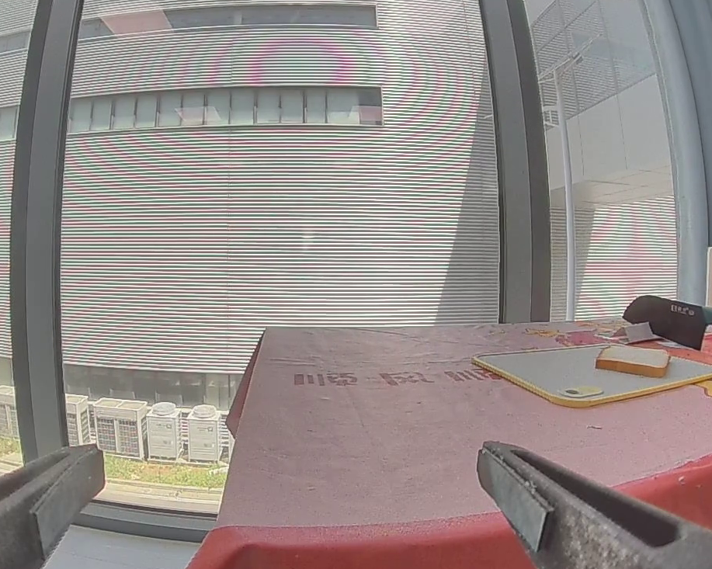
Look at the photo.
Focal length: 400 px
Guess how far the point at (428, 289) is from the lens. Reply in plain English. Estimated at 1.25 metres.
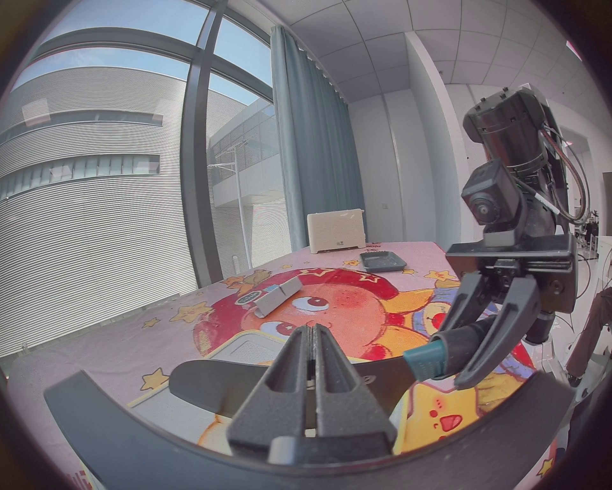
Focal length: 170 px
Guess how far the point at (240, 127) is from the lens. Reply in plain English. Estimated at 0.94 metres.
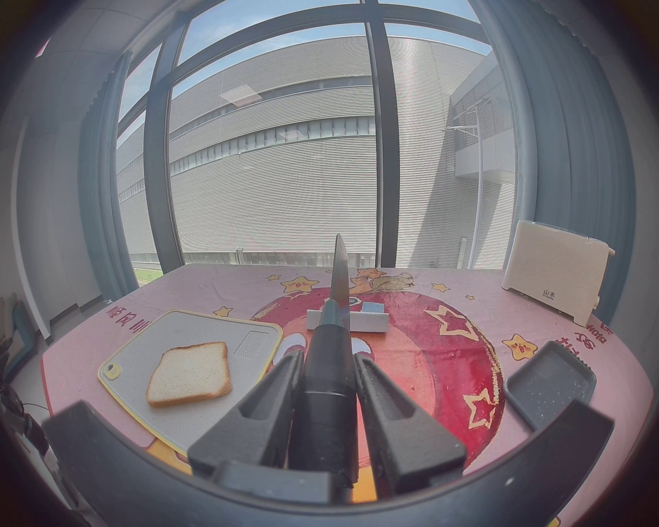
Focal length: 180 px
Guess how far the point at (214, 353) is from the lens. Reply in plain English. Estimated at 0.18 metres.
